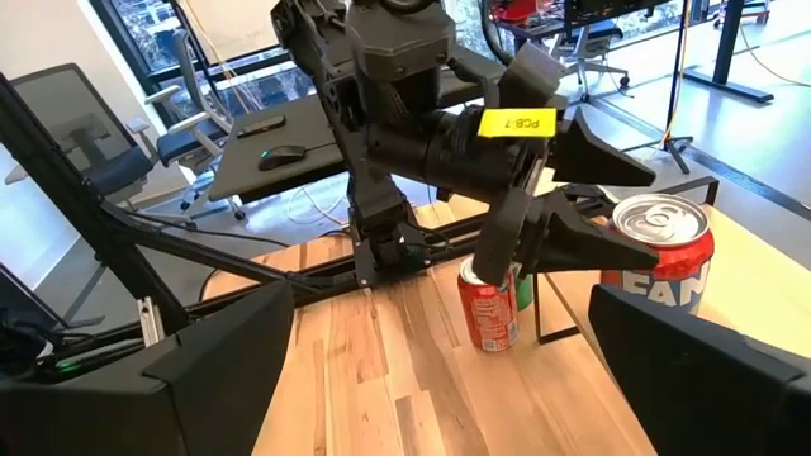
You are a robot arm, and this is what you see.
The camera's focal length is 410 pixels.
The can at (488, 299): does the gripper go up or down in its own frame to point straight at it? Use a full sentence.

For pointing at the can at (488, 299), the required vertical shift in the gripper frame is down.

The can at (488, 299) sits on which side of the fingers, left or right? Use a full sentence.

Measured against the claw, the can at (488, 299) lies right.

